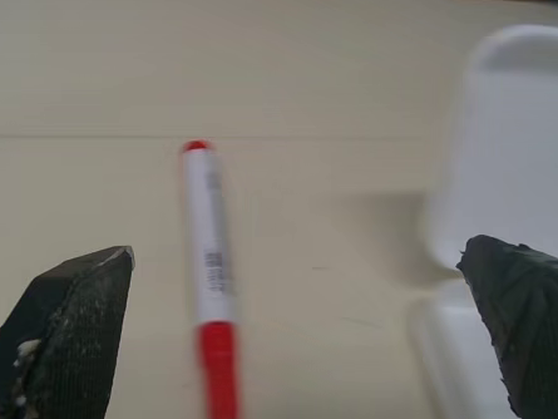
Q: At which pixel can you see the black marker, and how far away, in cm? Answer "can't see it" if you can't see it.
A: can't see it
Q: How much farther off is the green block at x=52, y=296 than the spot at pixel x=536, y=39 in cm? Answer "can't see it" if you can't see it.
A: can't see it
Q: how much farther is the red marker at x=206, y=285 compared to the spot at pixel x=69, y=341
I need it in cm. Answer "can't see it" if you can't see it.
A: Approximately 14.0 cm
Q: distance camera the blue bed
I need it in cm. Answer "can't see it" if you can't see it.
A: can't see it
